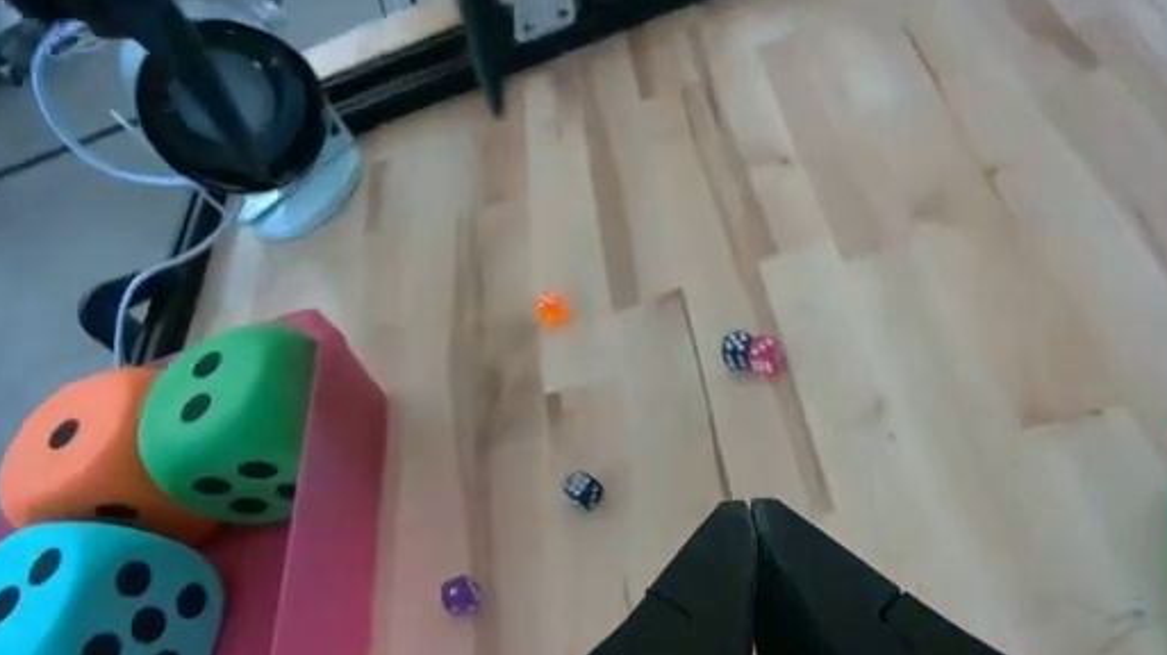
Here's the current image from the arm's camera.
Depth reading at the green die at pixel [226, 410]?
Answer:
About 0.346 m.
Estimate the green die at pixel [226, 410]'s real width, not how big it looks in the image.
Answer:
About 0.083 m.
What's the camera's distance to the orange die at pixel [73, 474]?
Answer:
About 0.352 m.
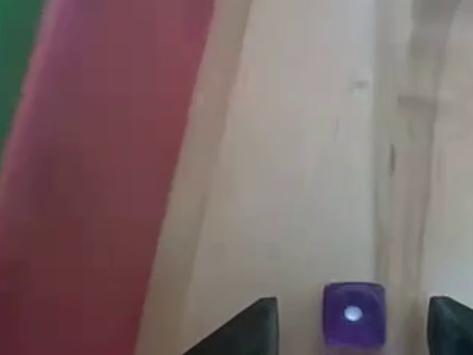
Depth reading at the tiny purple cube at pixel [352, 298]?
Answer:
About 0.104 m.
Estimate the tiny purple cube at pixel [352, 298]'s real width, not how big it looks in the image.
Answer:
About 0.013 m.
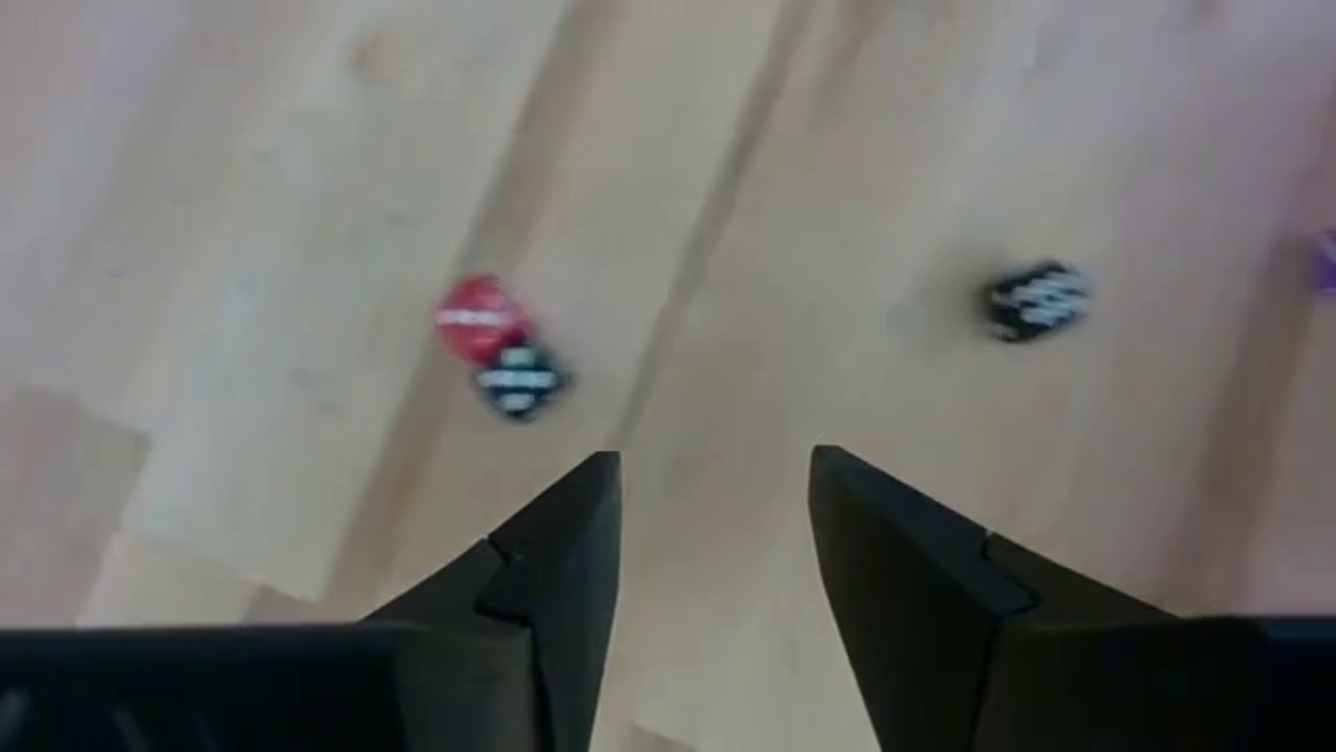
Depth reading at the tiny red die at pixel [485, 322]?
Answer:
About 0.130 m.
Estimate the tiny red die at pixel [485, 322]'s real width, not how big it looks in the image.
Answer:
About 0.015 m.
